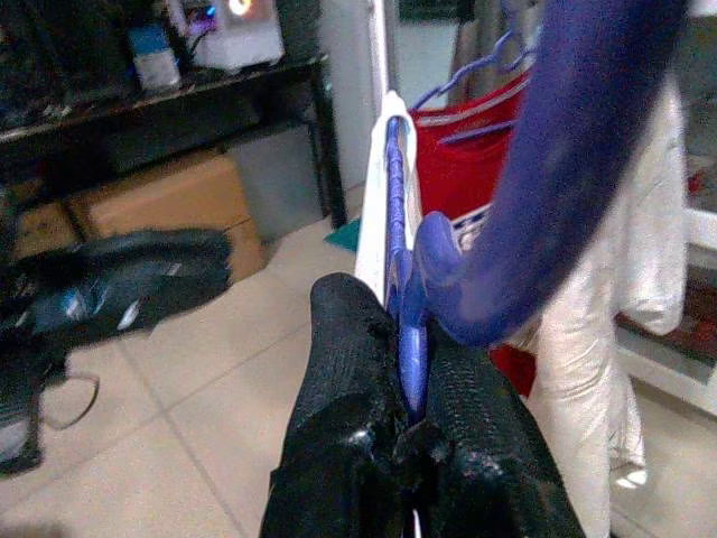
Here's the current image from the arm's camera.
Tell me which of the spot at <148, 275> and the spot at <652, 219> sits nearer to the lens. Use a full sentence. Of the spot at <148, 275> and the spot at <652, 219>, the camera is closer to the spot at <148, 275>.
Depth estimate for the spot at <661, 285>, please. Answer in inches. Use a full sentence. Looking through the camera, the spot at <661, 285> is about 20.5 inches away.
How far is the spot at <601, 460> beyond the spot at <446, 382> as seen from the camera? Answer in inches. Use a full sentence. The spot at <601, 460> sits deeper in the scene than the spot at <446, 382>, by 18.6 inches.
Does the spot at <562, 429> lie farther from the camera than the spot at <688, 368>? No
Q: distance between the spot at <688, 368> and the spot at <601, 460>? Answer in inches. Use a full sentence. Going straight from the spot at <688, 368> to the spot at <601, 460> covers 21.2 inches.
